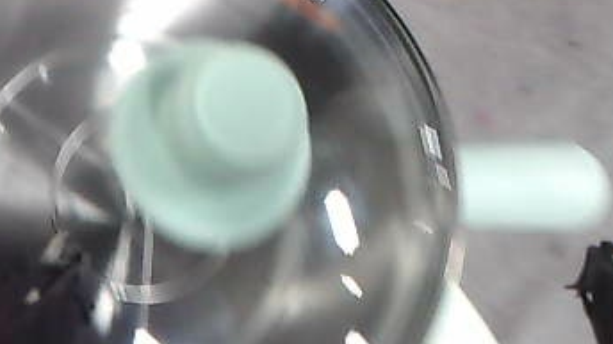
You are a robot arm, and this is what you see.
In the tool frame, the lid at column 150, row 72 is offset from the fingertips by 4 centimeters to the left, 1 centimeter up and 7 centimeters forward.
